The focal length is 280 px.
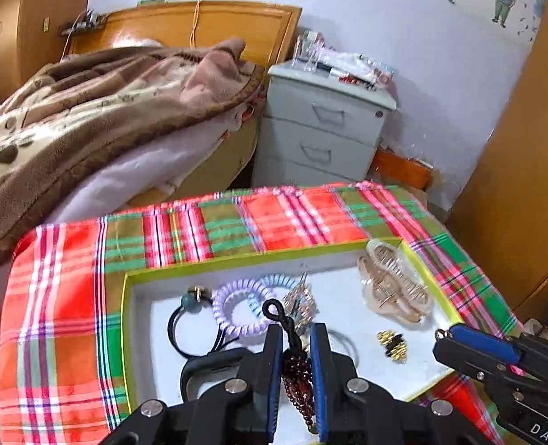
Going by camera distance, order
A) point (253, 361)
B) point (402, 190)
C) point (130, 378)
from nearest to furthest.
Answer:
point (253, 361) → point (130, 378) → point (402, 190)

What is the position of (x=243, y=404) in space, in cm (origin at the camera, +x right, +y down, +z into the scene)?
(-1.0, 5.3, 6.8)

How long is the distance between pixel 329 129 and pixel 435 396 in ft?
2.612

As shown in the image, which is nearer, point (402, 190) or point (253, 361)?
point (253, 361)

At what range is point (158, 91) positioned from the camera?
0.760 meters

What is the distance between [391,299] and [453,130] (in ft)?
4.152

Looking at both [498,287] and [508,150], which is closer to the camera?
[498,287]

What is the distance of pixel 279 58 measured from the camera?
1.045m

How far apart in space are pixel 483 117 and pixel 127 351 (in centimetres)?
152.2

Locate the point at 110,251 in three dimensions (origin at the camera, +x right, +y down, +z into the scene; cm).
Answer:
(-16.0, 2.3, 23.4)

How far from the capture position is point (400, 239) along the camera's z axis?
0.279 metres

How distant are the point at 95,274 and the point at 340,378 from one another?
0.759 ft

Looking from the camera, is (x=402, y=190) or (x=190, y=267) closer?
(x=190, y=267)

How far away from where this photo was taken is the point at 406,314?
221 mm

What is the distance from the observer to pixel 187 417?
63mm

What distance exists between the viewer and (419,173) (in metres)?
1.065

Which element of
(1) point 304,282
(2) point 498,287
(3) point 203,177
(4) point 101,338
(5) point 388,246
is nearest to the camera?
(4) point 101,338

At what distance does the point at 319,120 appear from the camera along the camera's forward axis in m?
0.823

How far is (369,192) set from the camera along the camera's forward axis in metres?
0.404

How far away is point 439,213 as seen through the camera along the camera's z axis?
1.328 metres

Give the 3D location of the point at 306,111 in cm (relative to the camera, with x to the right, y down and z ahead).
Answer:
(9.4, -35.1, 81.6)

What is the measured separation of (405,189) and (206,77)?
0.900 meters

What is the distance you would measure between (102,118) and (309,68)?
2.060 feet
